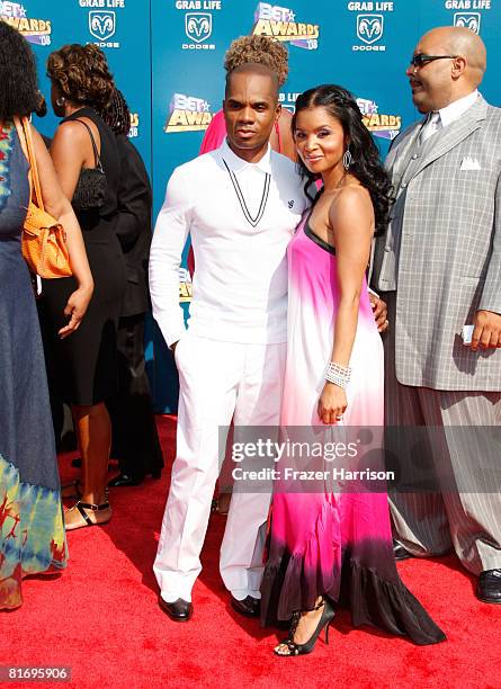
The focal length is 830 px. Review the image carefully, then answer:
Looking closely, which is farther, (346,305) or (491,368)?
(491,368)

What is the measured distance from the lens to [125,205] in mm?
4055

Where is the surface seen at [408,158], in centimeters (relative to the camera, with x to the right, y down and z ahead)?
(62, -73, 324)

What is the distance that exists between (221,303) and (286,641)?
1127 millimetres

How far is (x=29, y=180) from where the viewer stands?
2.83 m

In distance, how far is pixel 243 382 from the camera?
2.77m

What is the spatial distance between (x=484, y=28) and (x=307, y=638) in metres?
3.87

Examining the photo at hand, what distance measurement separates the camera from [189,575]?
2912mm

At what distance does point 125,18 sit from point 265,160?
2777 mm

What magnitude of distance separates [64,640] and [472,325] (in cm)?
180

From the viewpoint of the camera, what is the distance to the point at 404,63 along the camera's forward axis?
501 cm

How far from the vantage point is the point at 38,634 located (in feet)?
9.07

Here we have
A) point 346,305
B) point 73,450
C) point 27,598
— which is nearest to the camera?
point 346,305

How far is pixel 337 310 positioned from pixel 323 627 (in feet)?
3.47

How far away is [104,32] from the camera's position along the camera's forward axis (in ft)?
16.4

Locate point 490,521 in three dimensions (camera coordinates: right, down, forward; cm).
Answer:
(92, 68, 319)

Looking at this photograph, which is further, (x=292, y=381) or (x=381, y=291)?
(x=381, y=291)

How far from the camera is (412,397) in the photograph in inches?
134

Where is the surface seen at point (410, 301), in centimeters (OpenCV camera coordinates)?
(61, -17, 317)

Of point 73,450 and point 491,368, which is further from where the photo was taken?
point 73,450

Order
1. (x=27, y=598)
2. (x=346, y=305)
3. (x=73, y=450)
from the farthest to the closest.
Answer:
(x=73, y=450), (x=27, y=598), (x=346, y=305)

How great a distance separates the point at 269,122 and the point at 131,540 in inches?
74.8

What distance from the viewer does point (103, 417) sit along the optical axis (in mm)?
3680
